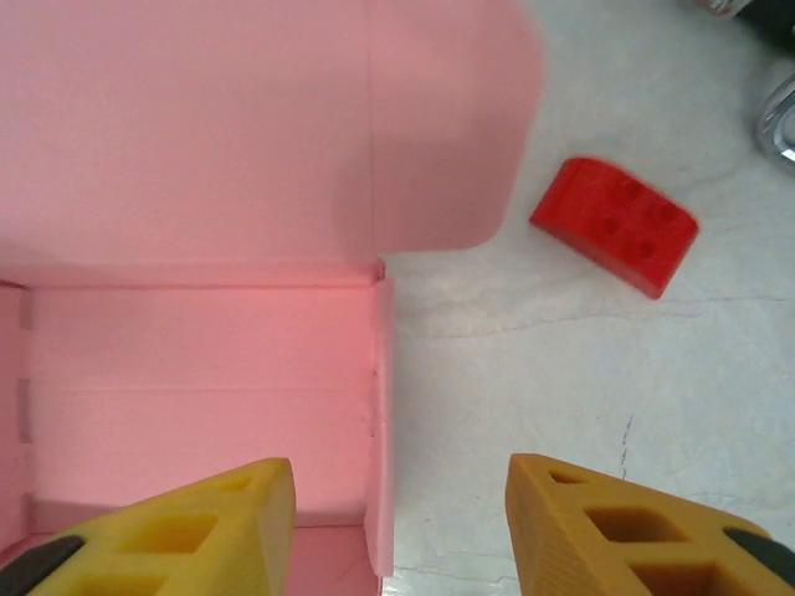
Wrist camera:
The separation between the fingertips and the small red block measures 143 mm.
